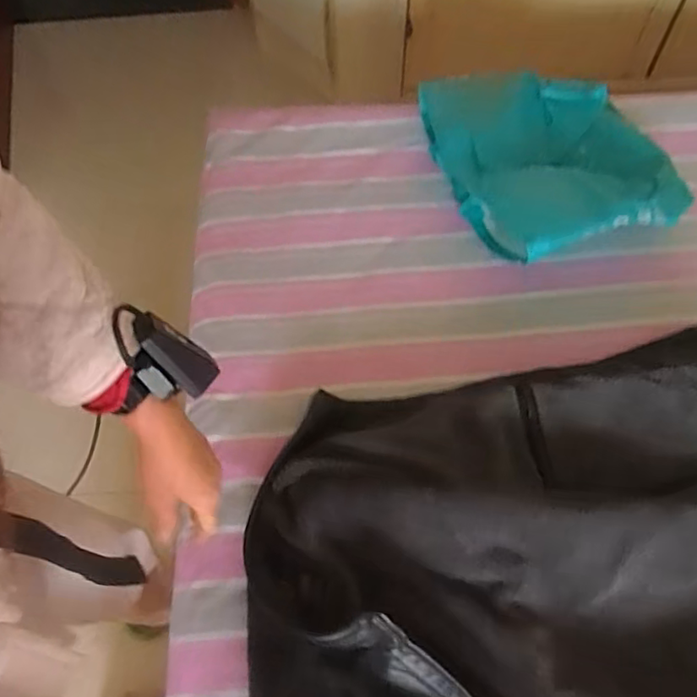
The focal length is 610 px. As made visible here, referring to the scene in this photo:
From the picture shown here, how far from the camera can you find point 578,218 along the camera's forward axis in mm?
939

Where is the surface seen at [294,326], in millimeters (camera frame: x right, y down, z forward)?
(-82, -29, 920)

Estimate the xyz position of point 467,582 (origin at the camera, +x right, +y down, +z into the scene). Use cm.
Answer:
(13.6, 27.0, 67.9)

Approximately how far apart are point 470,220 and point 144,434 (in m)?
0.69

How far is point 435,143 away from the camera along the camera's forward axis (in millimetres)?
1113

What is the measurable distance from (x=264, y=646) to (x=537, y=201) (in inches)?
29.31

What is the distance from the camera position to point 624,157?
102.6 centimetres

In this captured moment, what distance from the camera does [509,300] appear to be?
94.2 centimetres

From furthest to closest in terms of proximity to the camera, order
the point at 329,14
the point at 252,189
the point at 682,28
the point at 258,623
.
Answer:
the point at 329,14 > the point at 682,28 > the point at 252,189 > the point at 258,623

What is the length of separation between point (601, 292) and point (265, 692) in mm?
728

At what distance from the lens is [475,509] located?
681 millimetres

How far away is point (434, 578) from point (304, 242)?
0.57 m

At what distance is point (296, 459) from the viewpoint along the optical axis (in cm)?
74.5

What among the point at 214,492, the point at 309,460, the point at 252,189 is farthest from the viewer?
the point at 252,189

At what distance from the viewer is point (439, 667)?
61.3 centimetres

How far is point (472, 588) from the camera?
0.68 m

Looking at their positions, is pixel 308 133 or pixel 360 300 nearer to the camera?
pixel 360 300

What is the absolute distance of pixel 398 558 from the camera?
2.255ft

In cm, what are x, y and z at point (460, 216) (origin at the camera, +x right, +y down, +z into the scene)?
(17.8, -20.6, 102.9)

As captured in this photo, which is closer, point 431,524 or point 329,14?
point 431,524

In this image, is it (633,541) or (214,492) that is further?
(633,541)

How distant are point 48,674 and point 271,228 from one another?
2.494ft

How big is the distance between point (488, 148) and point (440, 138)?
0.09 metres
